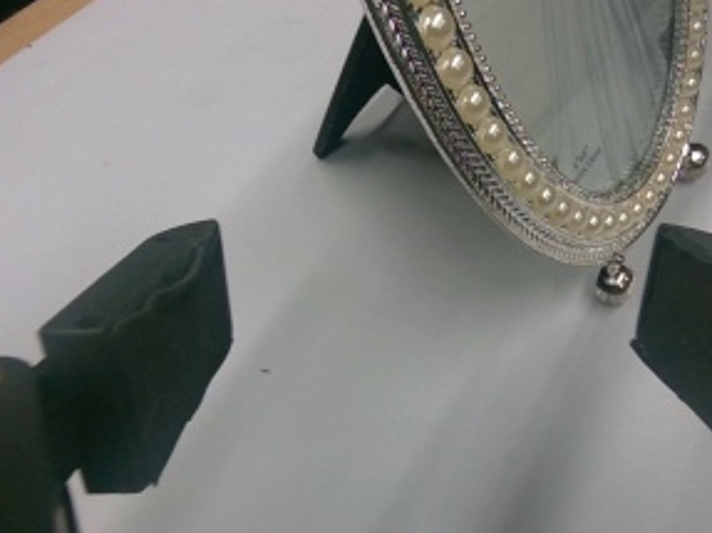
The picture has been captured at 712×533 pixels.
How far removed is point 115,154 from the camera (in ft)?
0.805

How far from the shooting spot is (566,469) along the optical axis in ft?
0.427

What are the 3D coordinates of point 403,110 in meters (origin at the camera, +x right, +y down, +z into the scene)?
(0.020, -0.065, 0.225)

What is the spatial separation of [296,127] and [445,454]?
0.150 m

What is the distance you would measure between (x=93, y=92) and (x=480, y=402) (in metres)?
0.245

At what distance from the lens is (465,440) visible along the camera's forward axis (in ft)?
0.460

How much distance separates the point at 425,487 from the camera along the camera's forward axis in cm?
13.5

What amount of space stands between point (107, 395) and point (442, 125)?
0.236ft

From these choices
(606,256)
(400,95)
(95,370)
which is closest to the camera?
(95,370)

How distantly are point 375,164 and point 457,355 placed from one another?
0.286 ft

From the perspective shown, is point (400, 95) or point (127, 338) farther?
point (400, 95)

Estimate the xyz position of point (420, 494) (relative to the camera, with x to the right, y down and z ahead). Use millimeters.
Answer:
(17, 58, 134)

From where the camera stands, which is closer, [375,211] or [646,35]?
[646,35]

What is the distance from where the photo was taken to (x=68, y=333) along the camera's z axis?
69 mm

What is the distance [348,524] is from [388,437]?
24 millimetres

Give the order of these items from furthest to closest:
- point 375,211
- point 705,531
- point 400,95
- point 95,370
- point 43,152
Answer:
point 43,152, point 400,95, point 375,211, point 705,531, point 95,370

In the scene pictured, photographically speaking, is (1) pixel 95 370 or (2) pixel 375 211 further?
(2) pixel 375 211

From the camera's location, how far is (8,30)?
14.78 inches

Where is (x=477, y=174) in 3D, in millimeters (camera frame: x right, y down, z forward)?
(25, -19, 109)

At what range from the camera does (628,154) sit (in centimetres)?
14.7

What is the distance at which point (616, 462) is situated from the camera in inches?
5.04

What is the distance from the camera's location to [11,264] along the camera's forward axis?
0.217 meters

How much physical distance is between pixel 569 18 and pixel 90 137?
21.7 cm
